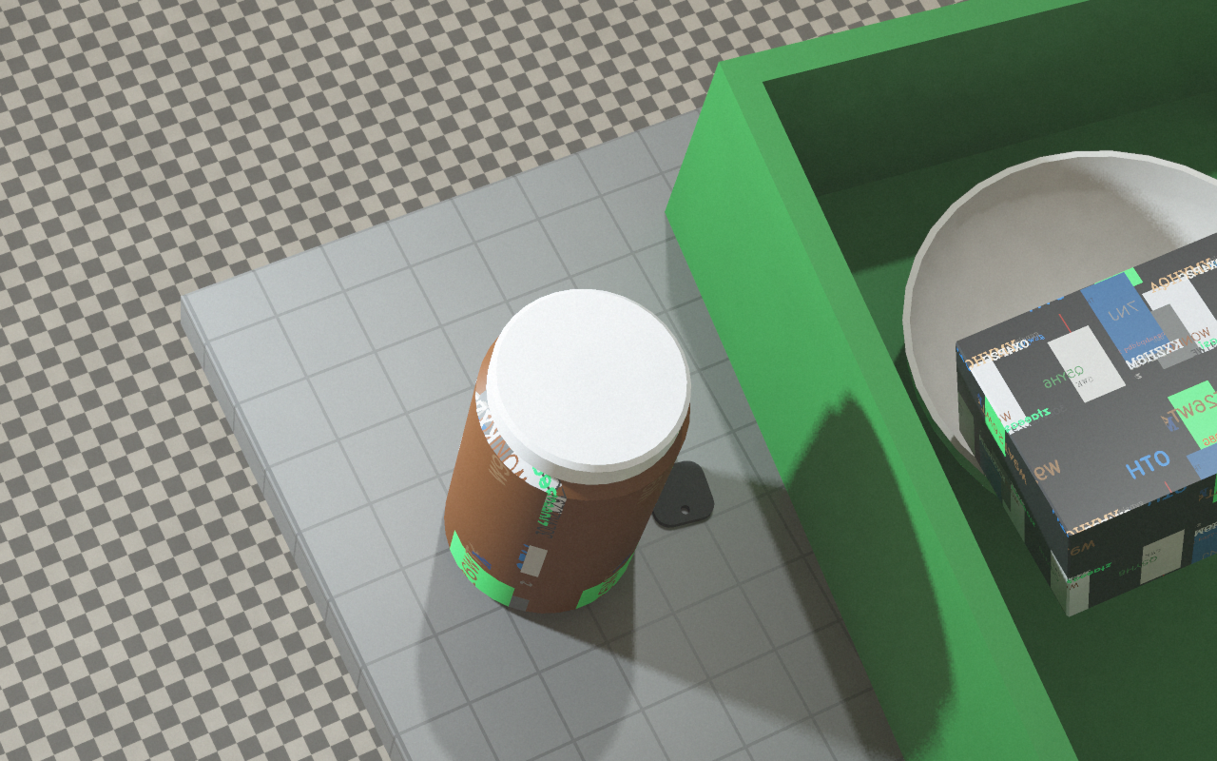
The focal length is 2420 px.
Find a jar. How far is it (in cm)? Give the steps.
Pixel: (566, 449)
Opposite edges: (466, 422), (665, 479)
Size in the image = √((665 - 466)² + (479 - 422)²) = 207 px
True size ≈ 7.6 cm
Distance from the camera = focal length × true size / size in the image = 2420 × 7.6 / 207 = 88.9 cm
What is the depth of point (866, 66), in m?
0.981
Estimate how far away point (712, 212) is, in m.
1.011
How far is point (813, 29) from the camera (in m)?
2.214
